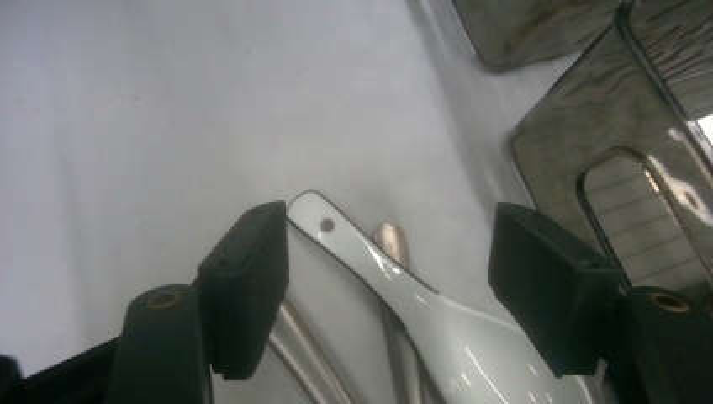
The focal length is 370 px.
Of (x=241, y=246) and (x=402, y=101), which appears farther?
(x=402, y=101)

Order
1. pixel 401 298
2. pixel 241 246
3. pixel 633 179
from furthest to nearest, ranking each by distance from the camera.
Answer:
pixel 633 179
pixel 401 298
pixel 241 246

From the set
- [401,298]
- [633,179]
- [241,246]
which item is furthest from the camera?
[633,179]

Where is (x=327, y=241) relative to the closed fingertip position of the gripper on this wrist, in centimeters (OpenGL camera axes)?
(-2.0, -0.9, -3.1)

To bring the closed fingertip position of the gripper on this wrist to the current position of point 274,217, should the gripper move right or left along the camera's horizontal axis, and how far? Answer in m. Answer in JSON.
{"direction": "left", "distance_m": 0.028}

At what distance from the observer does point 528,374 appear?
135mm

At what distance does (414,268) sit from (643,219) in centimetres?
10.4

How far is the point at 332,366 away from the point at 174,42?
166 millimetres

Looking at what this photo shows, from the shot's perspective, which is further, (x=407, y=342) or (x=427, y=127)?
(x=427, y=127)

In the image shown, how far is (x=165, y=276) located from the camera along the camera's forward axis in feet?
0.489

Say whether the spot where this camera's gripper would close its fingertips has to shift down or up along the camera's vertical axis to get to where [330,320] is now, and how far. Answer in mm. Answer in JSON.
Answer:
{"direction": "down", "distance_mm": 41}

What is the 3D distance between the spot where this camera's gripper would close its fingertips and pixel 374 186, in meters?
0.052

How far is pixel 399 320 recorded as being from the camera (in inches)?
5.71

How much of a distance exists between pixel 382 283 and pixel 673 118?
9.9 cm

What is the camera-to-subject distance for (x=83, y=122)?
165 mm

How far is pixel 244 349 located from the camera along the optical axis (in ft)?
0.224

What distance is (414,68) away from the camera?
179 mm

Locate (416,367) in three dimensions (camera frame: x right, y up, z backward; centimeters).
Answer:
(2.3, -6.4, -14.1)

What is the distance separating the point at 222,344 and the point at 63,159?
0.147 metres

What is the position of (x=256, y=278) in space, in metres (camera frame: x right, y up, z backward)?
(-0.020, -0.015, -0.073)

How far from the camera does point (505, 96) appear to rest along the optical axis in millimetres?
177

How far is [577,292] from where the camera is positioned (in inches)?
2.62

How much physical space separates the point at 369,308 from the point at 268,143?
3.34 inches

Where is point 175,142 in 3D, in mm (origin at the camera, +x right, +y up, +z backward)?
(-81, 27, -164)

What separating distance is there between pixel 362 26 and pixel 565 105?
10.7 cm

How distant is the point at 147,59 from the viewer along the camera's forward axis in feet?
0.573

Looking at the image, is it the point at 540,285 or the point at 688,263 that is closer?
the point at 540,285
